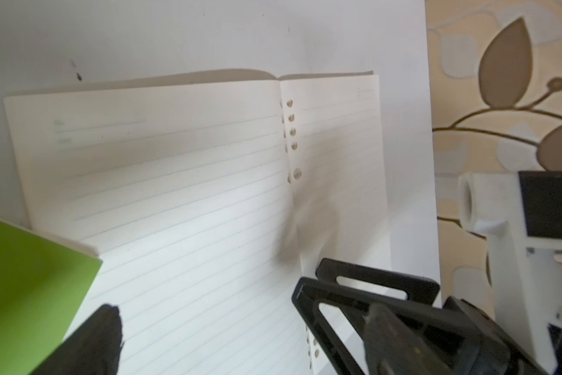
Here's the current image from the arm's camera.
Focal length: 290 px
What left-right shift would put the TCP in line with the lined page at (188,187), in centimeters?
Best guess: 2.9 centimeters left.
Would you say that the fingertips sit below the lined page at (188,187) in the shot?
Yes.
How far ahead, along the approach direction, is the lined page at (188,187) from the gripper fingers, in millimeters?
About 67 millimeters.
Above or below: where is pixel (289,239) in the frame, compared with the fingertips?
Pixel (289,239) appears above the fingertips in the frame.
